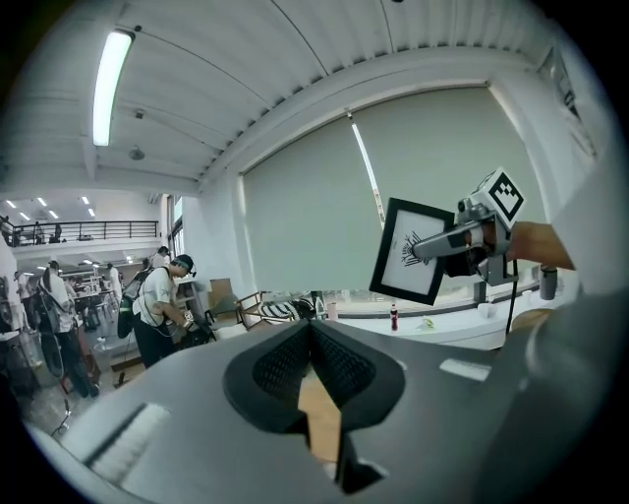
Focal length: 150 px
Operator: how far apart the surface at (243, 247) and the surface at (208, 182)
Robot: 5.0 ft
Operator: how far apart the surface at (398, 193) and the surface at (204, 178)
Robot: 9.8 ft
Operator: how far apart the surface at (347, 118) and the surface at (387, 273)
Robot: 6.0 ft
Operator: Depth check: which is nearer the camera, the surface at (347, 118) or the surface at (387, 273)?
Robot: The surface at (387, 273)
